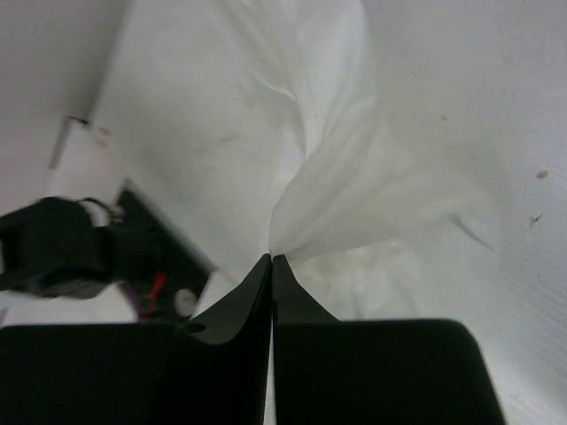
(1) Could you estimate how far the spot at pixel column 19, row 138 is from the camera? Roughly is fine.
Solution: 520 mm
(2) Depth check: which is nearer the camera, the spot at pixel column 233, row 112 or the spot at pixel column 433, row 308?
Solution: the spot at pixel column 433, row 308
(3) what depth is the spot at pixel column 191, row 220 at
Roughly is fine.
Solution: 385 mm
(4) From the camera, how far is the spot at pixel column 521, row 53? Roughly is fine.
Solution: 218 mm
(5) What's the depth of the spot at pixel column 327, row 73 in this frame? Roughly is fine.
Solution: 295 mm
